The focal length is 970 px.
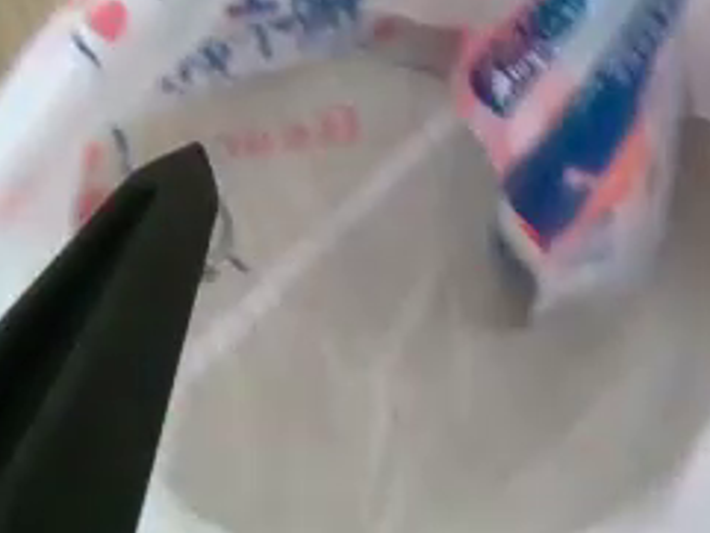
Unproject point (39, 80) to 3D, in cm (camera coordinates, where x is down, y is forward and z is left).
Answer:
(-5.2, 28.3, 8.6)

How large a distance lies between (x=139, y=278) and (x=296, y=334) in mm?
258

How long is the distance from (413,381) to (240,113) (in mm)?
126

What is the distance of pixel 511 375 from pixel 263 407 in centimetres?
8.9

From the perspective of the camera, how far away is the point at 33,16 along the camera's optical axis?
39.4 centimetres

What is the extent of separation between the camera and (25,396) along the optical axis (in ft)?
0.31

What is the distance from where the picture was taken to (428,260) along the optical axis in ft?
1.22

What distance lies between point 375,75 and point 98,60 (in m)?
0.14

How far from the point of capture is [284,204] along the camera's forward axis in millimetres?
379

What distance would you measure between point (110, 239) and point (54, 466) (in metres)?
0.03

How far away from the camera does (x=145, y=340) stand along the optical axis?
10.7 cm

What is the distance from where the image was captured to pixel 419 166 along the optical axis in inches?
15.13

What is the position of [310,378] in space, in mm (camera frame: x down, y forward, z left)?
(40, 358, 14)

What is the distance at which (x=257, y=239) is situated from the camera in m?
0.37

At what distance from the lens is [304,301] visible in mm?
367

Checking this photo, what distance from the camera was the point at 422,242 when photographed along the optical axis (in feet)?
1.23

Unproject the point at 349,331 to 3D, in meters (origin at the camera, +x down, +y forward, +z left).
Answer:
(0.023, 0.364, 0.000)
